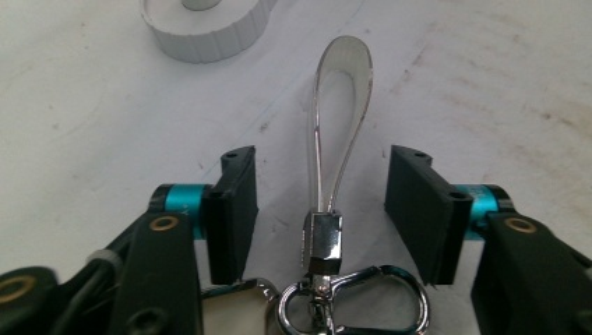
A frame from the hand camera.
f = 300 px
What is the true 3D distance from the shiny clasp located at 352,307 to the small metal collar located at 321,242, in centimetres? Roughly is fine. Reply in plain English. The shiny clasp located at 352,307 and the small metal collar located at 321,242 are 3 cm apart.
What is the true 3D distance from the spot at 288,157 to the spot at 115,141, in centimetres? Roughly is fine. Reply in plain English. The spot at 288,157 and the spot at 115,141 are 7 cm apart.
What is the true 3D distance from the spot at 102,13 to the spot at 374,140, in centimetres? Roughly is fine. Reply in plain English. The spot at 102,13 and the spot at 374,140 are 16 cm apart.
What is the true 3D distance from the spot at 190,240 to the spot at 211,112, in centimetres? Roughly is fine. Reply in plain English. The spot at 190,240 and the spot at 211,112 are 8 cm apart.
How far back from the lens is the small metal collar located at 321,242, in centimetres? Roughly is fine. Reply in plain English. The small metal collar located at 321,242 is at a depth of 8 cm.
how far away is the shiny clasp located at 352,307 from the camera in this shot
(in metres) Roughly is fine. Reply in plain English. The camera is separated from the shiny clasp located at 352,307 by 0.10 m.
